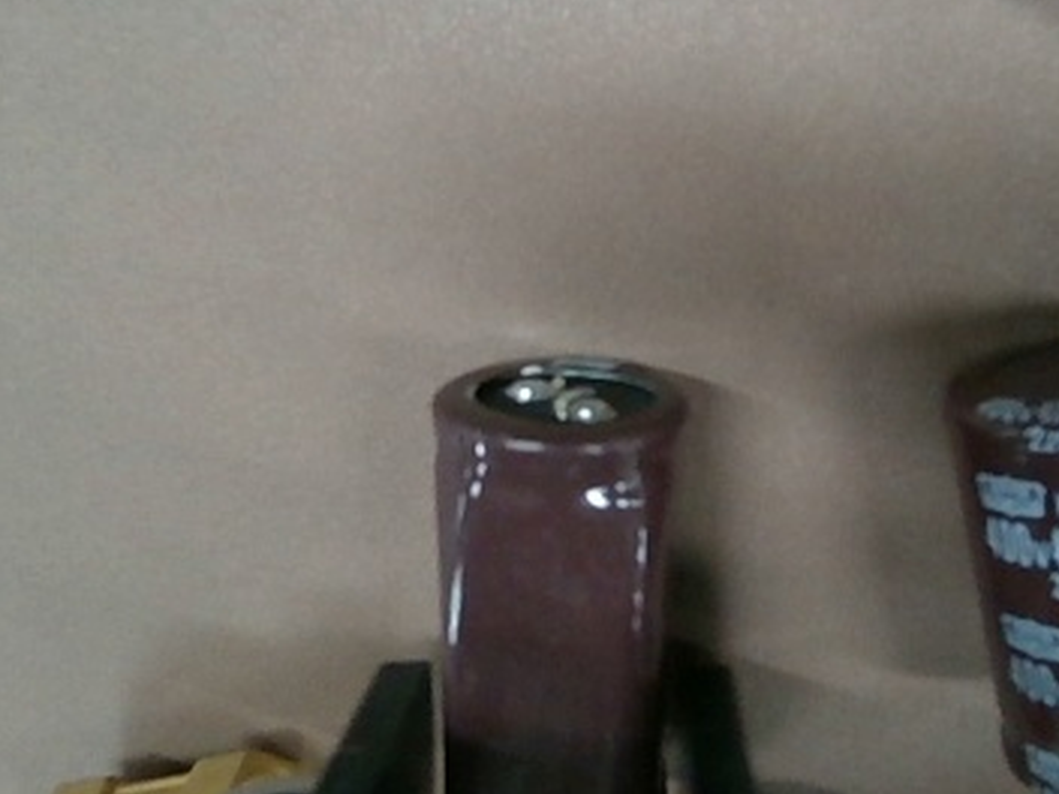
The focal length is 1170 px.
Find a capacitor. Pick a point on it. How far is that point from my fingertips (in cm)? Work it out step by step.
Where the fingertips would meet: at (550, 772), depth ≈ 16.4 cm
Capacitor: at (546, 633), depth ≈ 12.9 cm
Ahead = object depth - fingertip depth = 12.9 - 16.4 = -3.5 cm
Right of the fingertips ≈ 0.2 cm
Down from the fingertips ≈ -2.9 cm
Straight-line distance = sqrt(ahead^2 + right^2 + down^2) = sqrt((-3.5)^2 + 0.2^2 + (-2.9)^2) = 4.5 cm
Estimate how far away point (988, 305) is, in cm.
14.0
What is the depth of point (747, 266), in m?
0.143
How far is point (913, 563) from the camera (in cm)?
15.0
